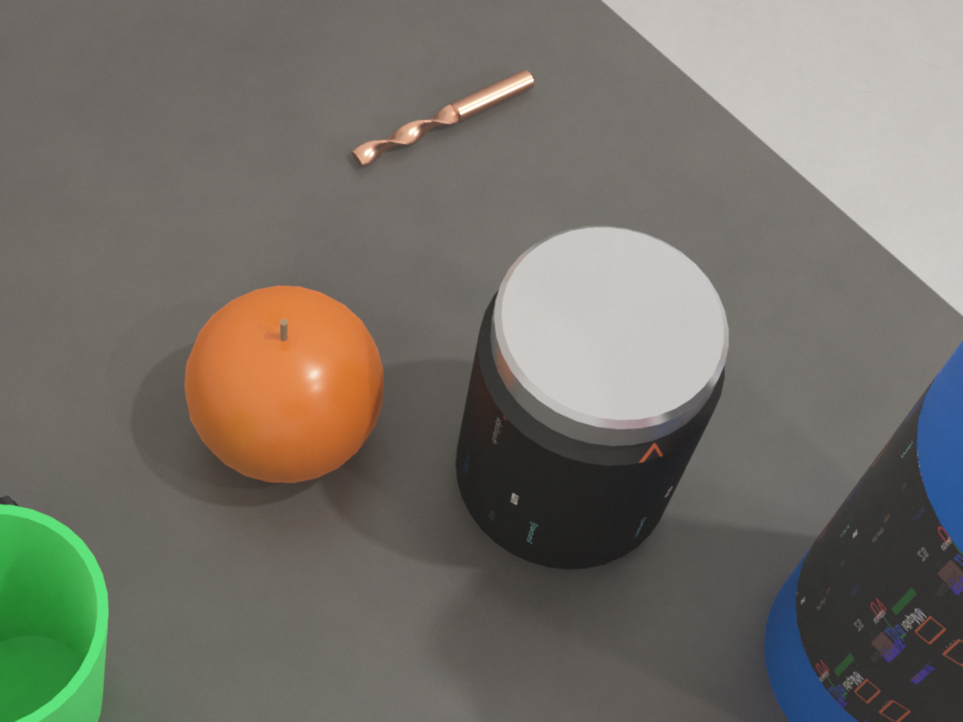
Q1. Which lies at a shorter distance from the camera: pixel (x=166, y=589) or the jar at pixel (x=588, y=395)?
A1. jar at pixel (x=588, y=395)

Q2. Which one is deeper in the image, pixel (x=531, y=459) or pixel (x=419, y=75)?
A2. pixel (x=419, y=75)

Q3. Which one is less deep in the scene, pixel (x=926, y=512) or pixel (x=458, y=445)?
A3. pixel (x=926, y=512)

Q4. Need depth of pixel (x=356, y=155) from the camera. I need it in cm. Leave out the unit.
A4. 62.0

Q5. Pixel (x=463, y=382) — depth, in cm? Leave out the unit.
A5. 57.6

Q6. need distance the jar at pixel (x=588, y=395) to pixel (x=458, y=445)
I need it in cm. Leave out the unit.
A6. 10.0

